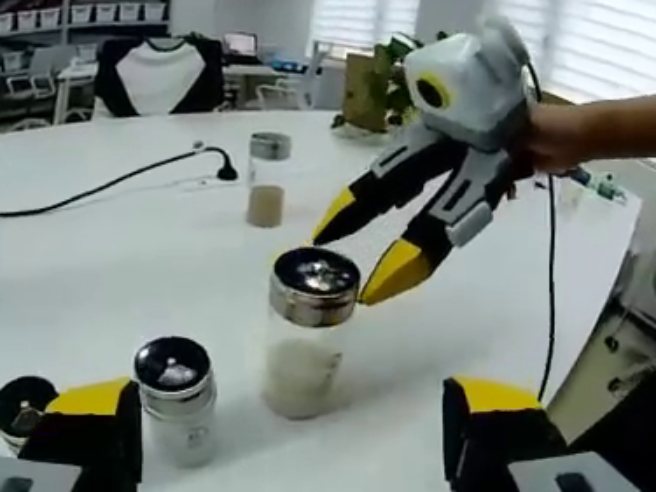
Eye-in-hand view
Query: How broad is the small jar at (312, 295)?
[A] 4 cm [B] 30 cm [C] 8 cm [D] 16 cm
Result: [A] 4 cm
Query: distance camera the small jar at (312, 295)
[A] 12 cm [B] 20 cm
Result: [B] 20 cm
